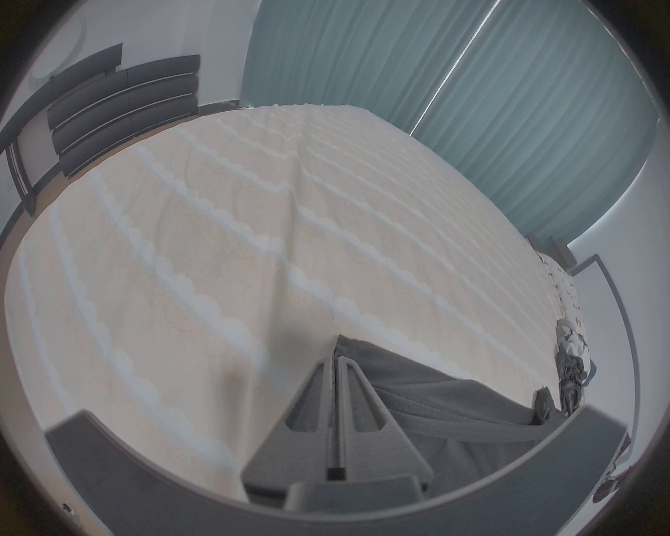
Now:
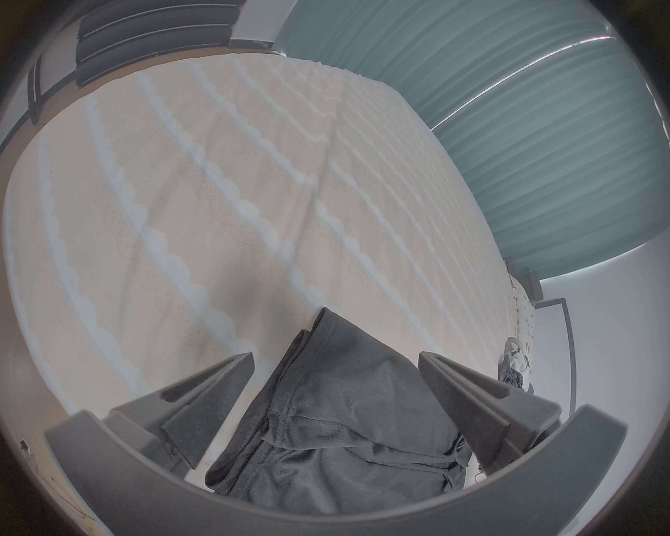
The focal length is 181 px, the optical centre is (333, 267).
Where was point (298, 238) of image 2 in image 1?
[270, 326]
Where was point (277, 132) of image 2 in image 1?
[233, 196]
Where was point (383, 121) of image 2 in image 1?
[356, 142]
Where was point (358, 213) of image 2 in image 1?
[347, 261]
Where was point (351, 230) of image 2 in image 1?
[341, 288]
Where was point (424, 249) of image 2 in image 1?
[441, 272]
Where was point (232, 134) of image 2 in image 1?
[183, 215]
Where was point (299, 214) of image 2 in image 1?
[267, 294]
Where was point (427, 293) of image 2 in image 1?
[459, 327]
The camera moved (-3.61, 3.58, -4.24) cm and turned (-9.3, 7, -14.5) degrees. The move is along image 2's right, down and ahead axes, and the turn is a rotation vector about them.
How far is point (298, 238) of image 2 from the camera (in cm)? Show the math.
Match in image 1: (270, 326)
Lens distortion: small
Corrected for the turn = (270, 326) rotated by (9.3, -7, 14.5) degrees = (237, 277)
Shift in x = 237 - 298 = -61 px
Pixels from centre = 237 - 333 = -96 px
Depth = (focal length · move right - pixels from centre · move ahead) / shift = (181 · (-3.61) - (-96) · (-4.24)) / (-61) = (-653.41 - 407.04) / (-61) = -1060.45 / (-61) = 17.4 cm
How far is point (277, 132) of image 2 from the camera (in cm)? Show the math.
Match in image 1: (233, 196)
Lens distortion: too large to triangulate
Depth ≈ 19.6 cm
